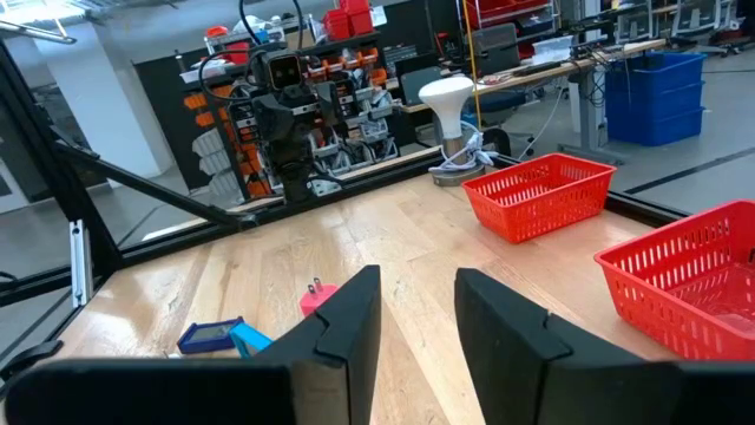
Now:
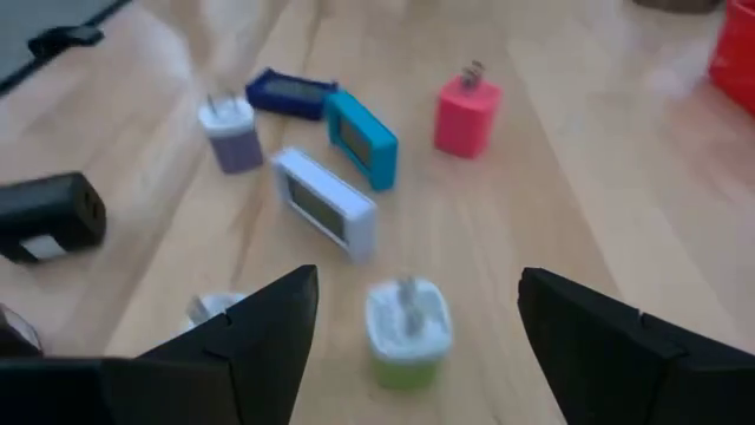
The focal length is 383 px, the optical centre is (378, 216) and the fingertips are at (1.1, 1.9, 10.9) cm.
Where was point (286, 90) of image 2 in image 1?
[206, 335]
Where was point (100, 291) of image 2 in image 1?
out of view
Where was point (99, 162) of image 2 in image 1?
out of view
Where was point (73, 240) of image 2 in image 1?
out of view
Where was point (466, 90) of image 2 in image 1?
[314, 295]
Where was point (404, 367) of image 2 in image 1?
out of view
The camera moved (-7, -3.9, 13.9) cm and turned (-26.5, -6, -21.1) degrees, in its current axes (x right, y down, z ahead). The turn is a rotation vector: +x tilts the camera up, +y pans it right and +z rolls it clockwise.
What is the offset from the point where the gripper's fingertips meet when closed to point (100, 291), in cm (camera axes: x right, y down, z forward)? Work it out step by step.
Same point in image 1: out of view, so can't triangulate
Depth ≈ 18.4 cm
Right of the camera = (x - centre x) × depth / focal length = (100 - 378) × 18.4 / 383 = -13.4 cm
Down from the camera = (y - centre y) × depth / focal length = (291 - 216) × 18.4 / 383 = 3.6 cm
Offset = (right, down, depth) - fingertips = (-13.4, 3.6, 18.4) - (1.1, 1.9, 10.9) = (-14.5, 1.7, 7.5) cm
Between the fingers? no
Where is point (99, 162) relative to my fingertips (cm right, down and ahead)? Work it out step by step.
Same point in image 1: out of view, so can't triangulate
Depth ≈ 24.9 cm
Right of the camera ≈ -18.3 cm
Down from the camera ≈ -3.5 cm
Offset = (right, down, depth) - fingertips = (-18.3, -3.5, 24.9) - (1.1, 1.9, 10.9) = (-19.4, -5.4, 14.0) cm
Between the fingers? no
